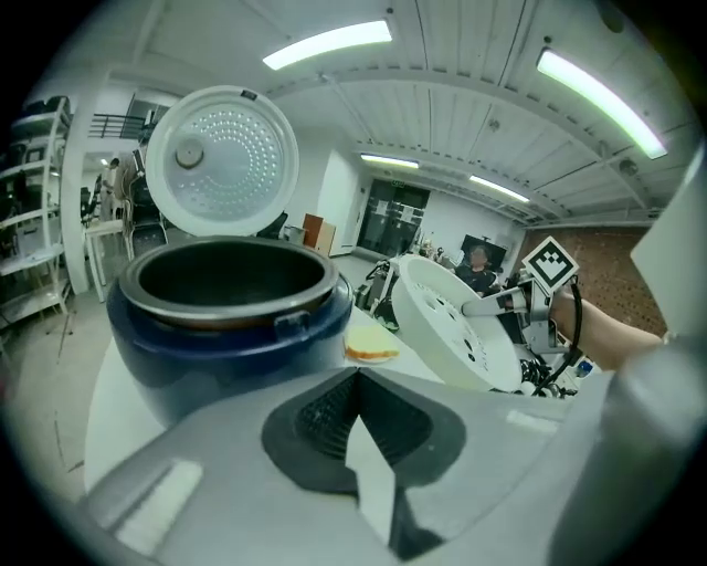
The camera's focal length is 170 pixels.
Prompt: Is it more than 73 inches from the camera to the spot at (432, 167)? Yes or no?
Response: Yes

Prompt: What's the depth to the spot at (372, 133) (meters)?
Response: ~2.527 meters

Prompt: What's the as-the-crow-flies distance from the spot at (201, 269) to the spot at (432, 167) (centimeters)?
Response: ~447.4 centimeters

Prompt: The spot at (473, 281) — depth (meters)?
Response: ~1.801 meters

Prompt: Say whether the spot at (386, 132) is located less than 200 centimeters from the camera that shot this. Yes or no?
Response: No

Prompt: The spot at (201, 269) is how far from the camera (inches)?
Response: ~8.2 inches

